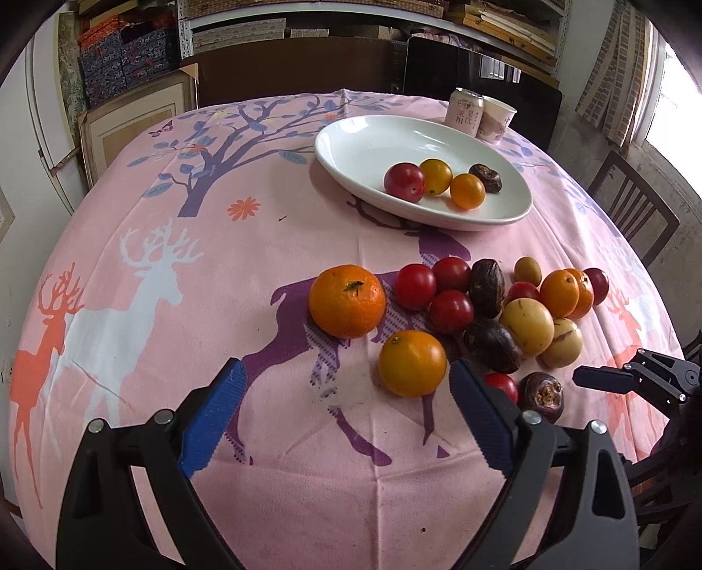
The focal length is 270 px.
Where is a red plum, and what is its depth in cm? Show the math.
Position in the image: (403, 181)
Edge pixels: (385, 173), (425, 189)
Span in the image = sqrt((425 - 385)^2 + (189 - 173)^2) = 43 px
Real span ≈ 3.7 cm
Distance from the camera = focal length * real span / span in the image = 270 * 3.7 / 43 = 23.2 cm
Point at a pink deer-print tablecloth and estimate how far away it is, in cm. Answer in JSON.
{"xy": [144, 184], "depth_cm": 26.1}
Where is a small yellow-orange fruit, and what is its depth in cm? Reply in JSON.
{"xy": [412, 362], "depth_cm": 12.9}
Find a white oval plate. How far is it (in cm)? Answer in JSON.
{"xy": [373, 145], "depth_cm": 32.1}
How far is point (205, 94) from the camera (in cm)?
78.2
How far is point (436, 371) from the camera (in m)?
0.131
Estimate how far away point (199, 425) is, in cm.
6.8
